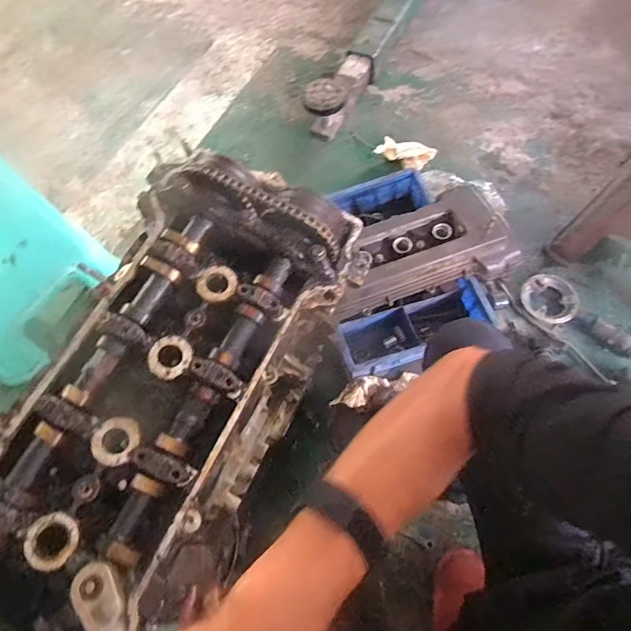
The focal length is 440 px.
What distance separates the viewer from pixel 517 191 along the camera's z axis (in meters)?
1.077

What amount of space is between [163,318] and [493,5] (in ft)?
5.081

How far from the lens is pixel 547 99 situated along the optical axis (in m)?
1.210

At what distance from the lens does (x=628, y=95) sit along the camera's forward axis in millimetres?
1226

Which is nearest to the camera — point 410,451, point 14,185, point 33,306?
point 410,451

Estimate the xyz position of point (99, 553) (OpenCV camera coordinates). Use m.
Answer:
(-0.169, 0.187, 0.341)

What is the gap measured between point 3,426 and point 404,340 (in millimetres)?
726

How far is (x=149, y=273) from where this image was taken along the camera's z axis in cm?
43.3

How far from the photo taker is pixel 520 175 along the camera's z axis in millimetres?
1143

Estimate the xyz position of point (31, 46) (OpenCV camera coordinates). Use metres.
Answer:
(-0.975, -0.923, 1.494)

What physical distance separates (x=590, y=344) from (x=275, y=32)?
4.294ft

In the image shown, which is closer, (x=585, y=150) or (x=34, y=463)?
(x=34, y=463)

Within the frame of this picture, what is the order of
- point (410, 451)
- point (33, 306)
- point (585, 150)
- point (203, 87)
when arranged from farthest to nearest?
point (203, 87) → point (585, 150) → point (33, 306) → point (410, 451)

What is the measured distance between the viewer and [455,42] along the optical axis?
1362mm

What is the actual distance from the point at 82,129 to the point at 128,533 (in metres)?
1.344

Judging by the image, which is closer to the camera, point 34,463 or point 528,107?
point 34,463

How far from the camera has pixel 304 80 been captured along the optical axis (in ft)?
4.208

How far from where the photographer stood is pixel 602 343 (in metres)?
0.904

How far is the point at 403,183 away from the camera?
3.345 feet

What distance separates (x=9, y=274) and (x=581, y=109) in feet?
4.661

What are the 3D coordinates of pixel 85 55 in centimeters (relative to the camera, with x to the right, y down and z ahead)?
(-78.6, -89.0, 149.0)

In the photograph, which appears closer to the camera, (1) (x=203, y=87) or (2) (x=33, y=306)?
(2) (x=33, y=306)

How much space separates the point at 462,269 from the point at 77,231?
802 mm
